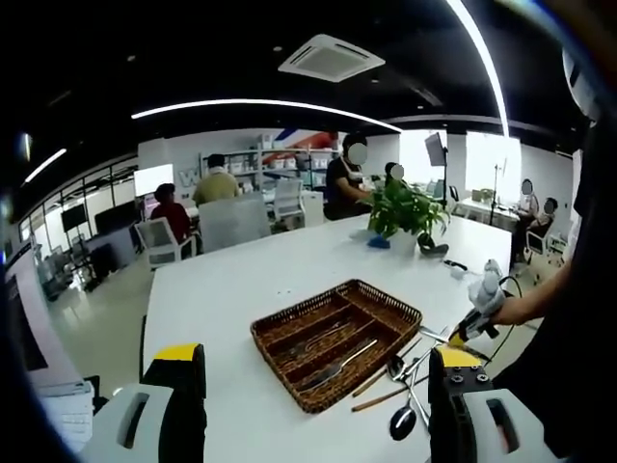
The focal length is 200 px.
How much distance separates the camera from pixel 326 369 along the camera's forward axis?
36.3 cm

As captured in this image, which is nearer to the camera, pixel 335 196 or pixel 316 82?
pixel 335 196

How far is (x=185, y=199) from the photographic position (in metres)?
4.141

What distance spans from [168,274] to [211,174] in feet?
5.285

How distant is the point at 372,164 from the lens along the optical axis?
5.851 m

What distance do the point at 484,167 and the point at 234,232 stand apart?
494.7cm

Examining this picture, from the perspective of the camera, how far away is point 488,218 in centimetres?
230.1

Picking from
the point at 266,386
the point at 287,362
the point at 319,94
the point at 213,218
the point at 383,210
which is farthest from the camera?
the point at 319,94

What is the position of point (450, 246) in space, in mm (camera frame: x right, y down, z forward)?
(710, -11, 938)

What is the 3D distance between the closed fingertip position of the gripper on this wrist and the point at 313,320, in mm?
407

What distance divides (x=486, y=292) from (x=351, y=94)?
4489mm

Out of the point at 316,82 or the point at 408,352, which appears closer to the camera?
the point at 408,352

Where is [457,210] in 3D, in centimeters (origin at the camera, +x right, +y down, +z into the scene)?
(221.2, -60.5, 268.3)

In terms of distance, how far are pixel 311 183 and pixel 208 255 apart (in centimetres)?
441.9

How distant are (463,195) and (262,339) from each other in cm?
504.3

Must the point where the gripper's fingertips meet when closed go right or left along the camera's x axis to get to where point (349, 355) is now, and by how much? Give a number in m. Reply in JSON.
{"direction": "right", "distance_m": 0.068}

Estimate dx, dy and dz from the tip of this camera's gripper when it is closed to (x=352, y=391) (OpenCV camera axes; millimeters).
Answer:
(65, 218, 188)

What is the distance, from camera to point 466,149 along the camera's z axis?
341.3cm

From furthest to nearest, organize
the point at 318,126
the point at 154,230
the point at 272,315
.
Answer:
1. the point at 318,126
2. the point at 154,230
3. the point at 272,315

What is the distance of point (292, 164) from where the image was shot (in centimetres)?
526.2

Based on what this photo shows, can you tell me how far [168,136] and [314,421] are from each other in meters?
5.702

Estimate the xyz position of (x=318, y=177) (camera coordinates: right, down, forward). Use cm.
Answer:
(-2.1, -186.8, 517.9)

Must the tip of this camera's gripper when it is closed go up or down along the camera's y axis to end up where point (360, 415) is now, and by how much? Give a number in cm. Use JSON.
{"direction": "down", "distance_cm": 24.1}

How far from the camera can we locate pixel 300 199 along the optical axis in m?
2.914

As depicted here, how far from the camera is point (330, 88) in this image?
3.050 m

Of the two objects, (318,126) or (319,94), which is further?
(318,126)

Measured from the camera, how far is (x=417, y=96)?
3070 millimetres
